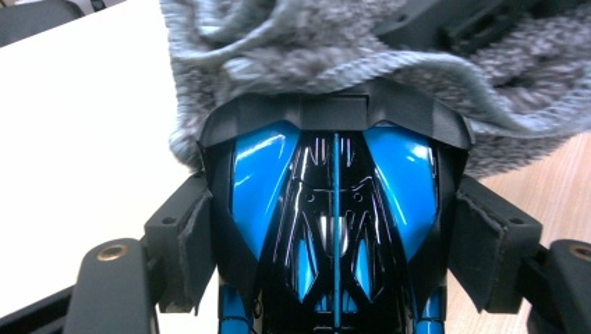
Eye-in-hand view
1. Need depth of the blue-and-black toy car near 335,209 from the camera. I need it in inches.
2.8 inches
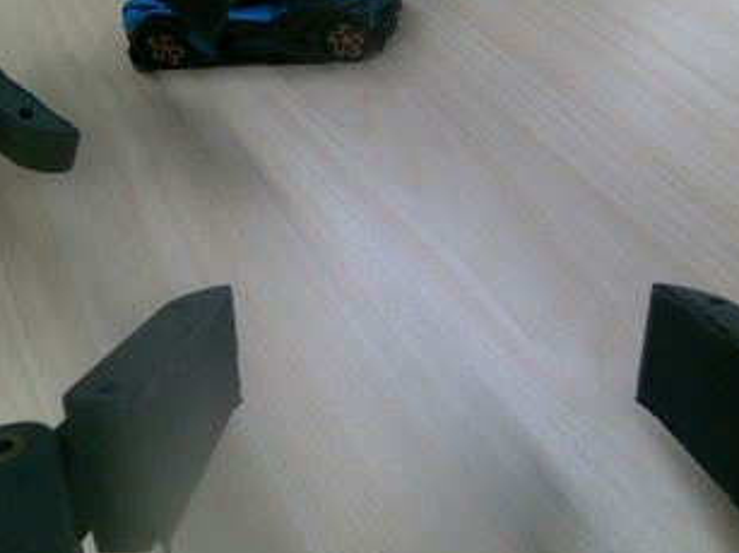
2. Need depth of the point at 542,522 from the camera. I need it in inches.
5.5 inches
